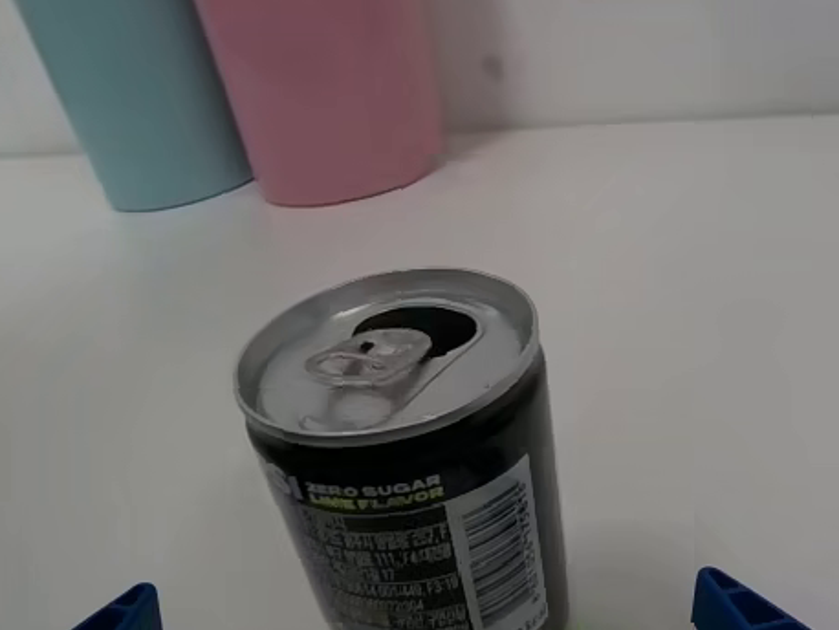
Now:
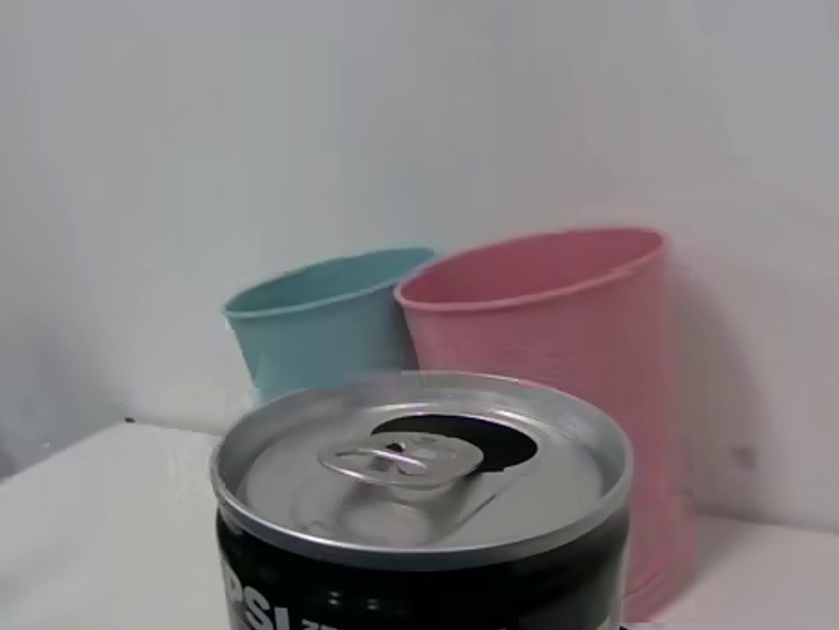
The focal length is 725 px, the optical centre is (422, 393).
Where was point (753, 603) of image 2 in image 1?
[491, 168]
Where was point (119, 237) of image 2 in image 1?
out of view
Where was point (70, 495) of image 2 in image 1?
out of view
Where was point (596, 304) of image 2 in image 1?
out of view
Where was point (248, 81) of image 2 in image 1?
out of view
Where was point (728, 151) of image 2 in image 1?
out of view
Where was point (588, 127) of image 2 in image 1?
out of view
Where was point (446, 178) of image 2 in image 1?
out of view
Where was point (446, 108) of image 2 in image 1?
out of view
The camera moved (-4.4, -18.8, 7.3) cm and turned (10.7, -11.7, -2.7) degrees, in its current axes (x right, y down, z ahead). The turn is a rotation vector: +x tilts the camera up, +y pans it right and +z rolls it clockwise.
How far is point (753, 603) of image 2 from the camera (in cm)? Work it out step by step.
Match in image 1: (491, 168)
Lens distortion: small
With the camera's turn undone = (491, 168) rotated by (-10.7, 11.7, 2.7) degrees = (648, 311)
Parallax in y = 311 - 603 = -292 px
Pixels from centre = 311 - 393 = -82 px
Depth = (focal length * move down - pixels from centre * move ahead) / parallax = (725 * (-18.8) - (-82) * 7.3) / (-292) = (-13630 - (-598.6)) / (-292) = -13031.4 / (-292) = 44.6 cm
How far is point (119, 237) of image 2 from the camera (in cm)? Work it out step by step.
Match in image 1: out of view, so can't triangulate
Estimated depth: about 86.6 cm
